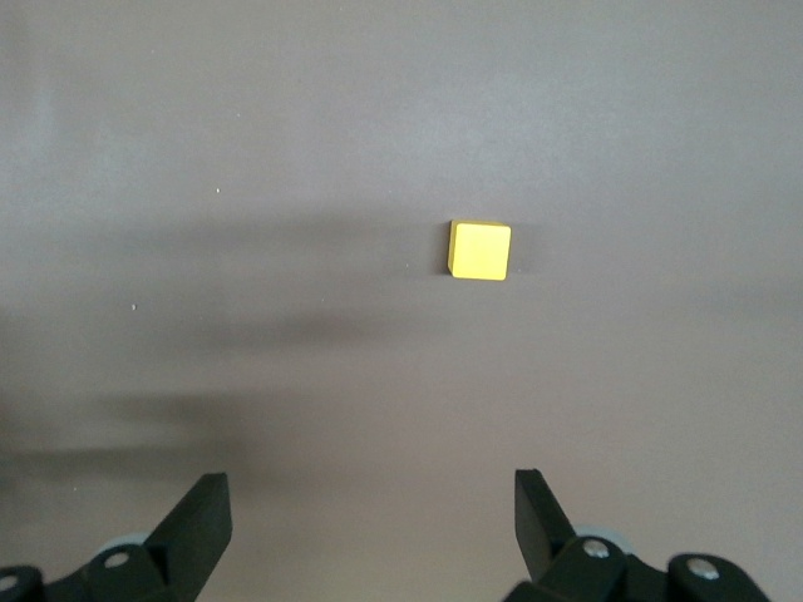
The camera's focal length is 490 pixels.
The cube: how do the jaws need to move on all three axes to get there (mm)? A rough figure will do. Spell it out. Eighty-two millimetres right, seventy-six millimetres up, two hundred eighty-eight millimetres forward.
